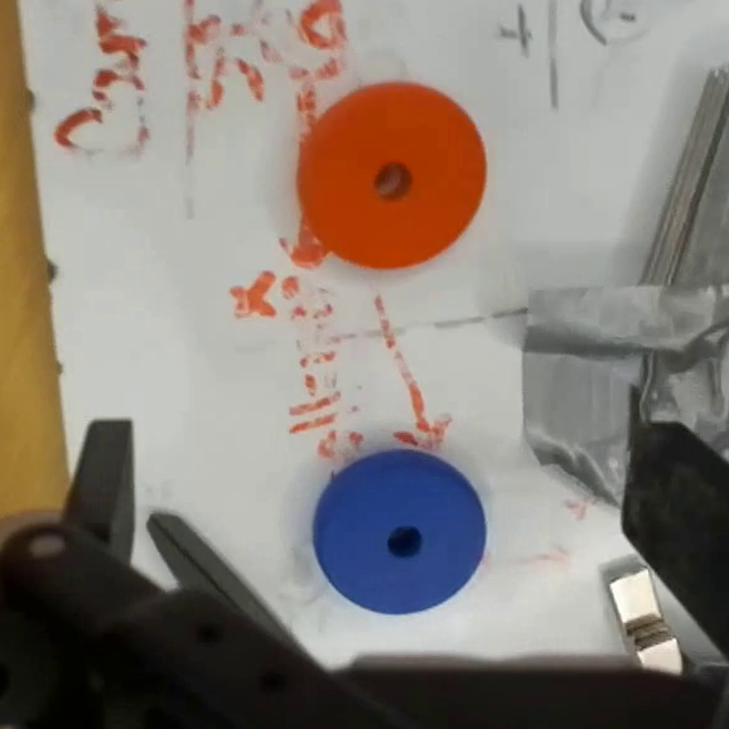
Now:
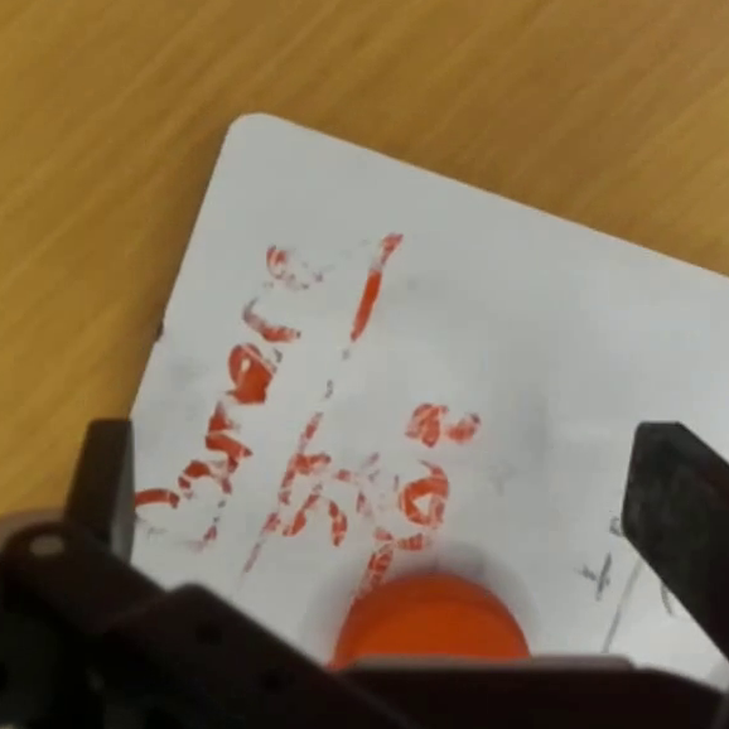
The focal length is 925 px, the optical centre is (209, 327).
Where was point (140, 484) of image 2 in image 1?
[61, 112]
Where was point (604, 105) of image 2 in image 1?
out of view
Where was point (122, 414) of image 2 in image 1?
[18, 53]
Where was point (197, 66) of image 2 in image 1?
out of view
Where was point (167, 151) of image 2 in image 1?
out of view
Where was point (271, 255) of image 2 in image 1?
out of view
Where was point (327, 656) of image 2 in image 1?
[296, 210]
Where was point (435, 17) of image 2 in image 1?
out of view
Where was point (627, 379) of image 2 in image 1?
out of view
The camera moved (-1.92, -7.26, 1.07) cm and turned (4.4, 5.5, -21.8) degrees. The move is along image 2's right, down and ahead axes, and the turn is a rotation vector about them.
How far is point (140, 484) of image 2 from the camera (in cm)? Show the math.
In image 1: (61, 112)
Lens distortion: small
Corrected for the turn = (61, 112) rotated by (-4.4, -5.5, 21.8) degrees = (52, 125)
Shift in y = 125 - 484 = -359 px
Pixels from centre = 125 - 327 = -202 px
Depth = (focal length * move down - pixels from centre * move ahead) / shift = (925 * (-7.26) - (-202) * 1.07) / (-359) = (-6715.5 - (-216.14)) / (-359) = -6499.36 / (-359) = 18.1 cm
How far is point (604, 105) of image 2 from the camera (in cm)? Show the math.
In image 1: out of view, so can't triangulate
Estimated depth: about 17.1 cm
